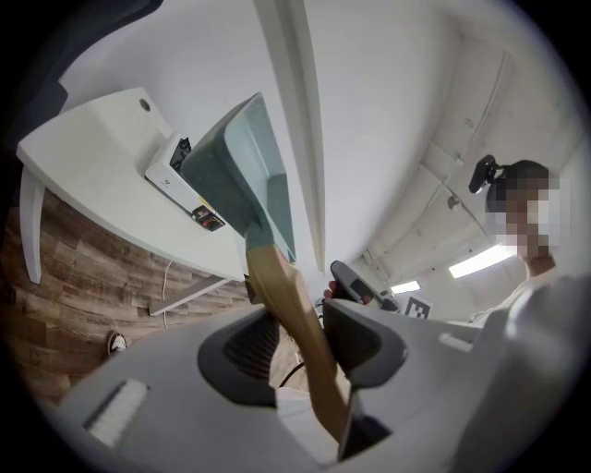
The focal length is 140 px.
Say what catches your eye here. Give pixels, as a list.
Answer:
- pan (241, 175)

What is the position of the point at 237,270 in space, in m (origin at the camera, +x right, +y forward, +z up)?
(-0.259, 0.586, -0.155)

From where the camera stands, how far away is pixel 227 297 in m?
1.52

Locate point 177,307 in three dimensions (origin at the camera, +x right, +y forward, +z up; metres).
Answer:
(-0.903, 0.805, -0.548)

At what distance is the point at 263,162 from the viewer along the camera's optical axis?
197mm

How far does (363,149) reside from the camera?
0.92 m

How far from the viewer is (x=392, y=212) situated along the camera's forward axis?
8.064 feet

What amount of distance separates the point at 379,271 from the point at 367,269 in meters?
0.50

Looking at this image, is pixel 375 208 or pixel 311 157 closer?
pixel 311 157

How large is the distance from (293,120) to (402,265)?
3629mm

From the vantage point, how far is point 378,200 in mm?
1734

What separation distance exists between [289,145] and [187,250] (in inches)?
34.73

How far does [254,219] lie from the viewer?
8.5 cm

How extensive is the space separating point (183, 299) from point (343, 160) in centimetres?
135.8

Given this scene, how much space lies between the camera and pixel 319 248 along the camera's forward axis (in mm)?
2607

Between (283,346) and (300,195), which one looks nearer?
(300,195)

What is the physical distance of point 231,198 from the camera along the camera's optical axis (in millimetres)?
75

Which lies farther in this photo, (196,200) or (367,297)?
(196,200)
